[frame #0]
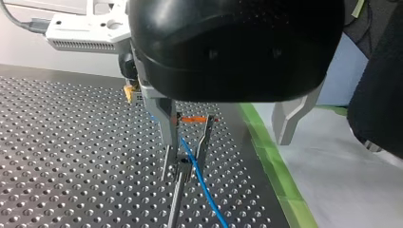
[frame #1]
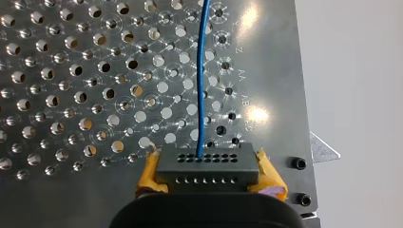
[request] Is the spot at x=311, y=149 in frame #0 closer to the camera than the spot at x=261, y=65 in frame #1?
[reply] No
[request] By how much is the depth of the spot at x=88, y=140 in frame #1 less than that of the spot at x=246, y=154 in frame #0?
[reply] 10.5 in
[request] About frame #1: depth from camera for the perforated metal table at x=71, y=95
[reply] Around 8.3 in
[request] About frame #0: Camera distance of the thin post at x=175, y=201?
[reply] Around 9.5 in
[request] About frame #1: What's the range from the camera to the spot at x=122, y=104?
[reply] Around 8.4 in
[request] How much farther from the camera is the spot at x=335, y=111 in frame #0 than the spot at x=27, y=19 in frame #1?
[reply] 22.0 in
